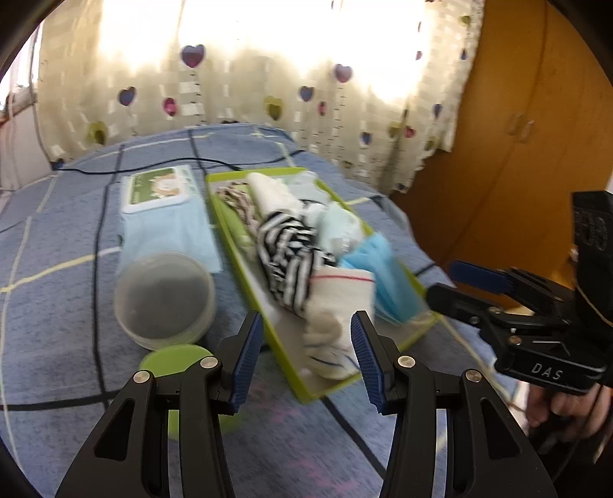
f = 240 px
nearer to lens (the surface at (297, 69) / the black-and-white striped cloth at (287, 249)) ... The black-and-white striped cloth at (287, 249)
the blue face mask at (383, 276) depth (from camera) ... 18.9 centimeters
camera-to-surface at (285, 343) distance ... 17.8 centimeters
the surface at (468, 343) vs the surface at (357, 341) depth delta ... 10.5 centimeters
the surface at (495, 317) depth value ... 9.1 centimeters
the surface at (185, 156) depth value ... 37.6 centimeters
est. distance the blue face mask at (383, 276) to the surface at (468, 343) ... 14.8 centimeters
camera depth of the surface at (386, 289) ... 19.0 centimeters
